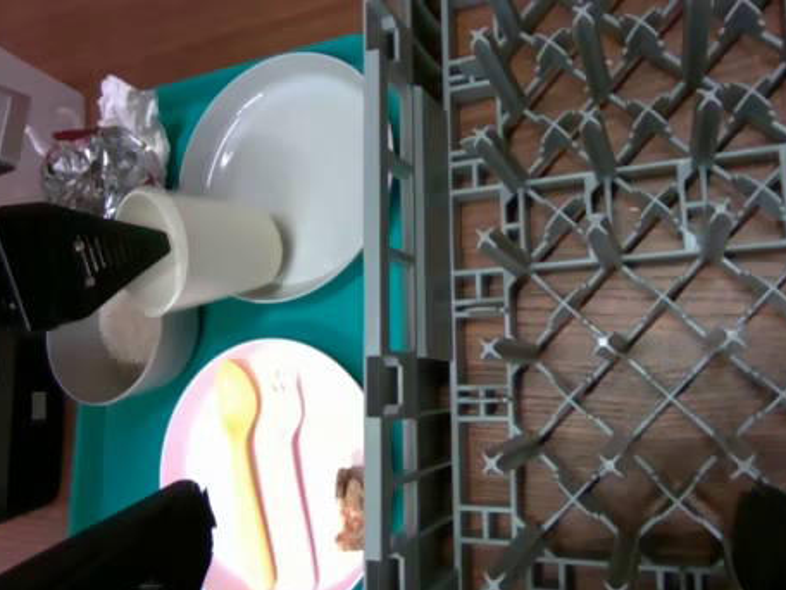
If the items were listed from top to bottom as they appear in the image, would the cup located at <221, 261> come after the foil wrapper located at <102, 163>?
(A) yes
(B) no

(A) yes

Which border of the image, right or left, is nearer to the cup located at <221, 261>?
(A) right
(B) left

(B) left

